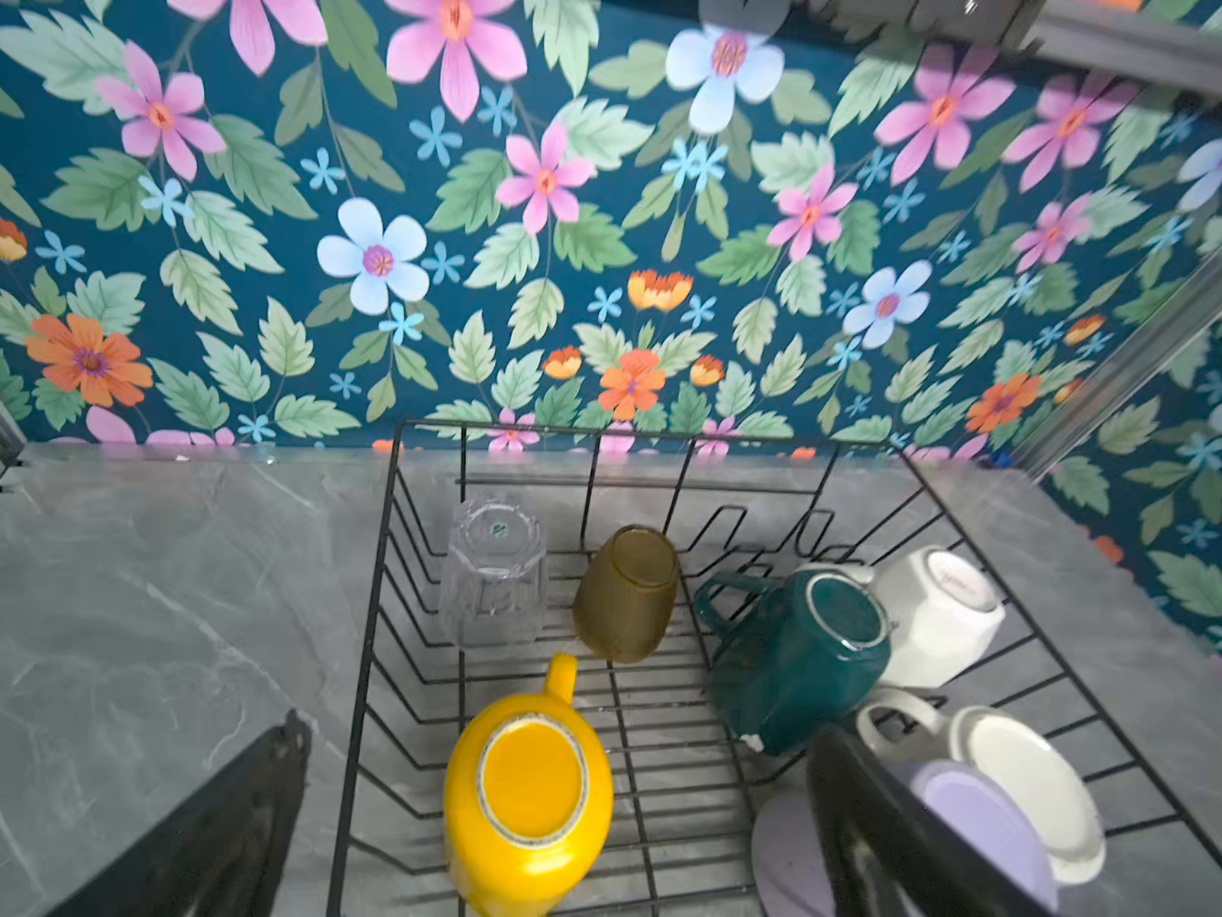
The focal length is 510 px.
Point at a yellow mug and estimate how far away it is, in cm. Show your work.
Pixel: (527, 793)
Endpoints: (444, 788), (613, 783)
Size in the image = sqrt((613 - 444)^2 + (788 - 783)^2) = 169 px
Physical size: about 7.8 cm
Distance from the camera = focal length * physical size / size in the image = 510 * 7.8 / 169 = 23.5 cm
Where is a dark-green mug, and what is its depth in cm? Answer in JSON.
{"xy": [796, 659], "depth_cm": 30.2}
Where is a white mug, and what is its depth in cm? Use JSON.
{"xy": [939, 612], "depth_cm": 32.2}
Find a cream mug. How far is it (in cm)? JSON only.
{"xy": [1019, 778], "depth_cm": 28.8}
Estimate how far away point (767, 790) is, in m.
0.363
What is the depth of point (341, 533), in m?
0.452
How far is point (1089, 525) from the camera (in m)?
0.659
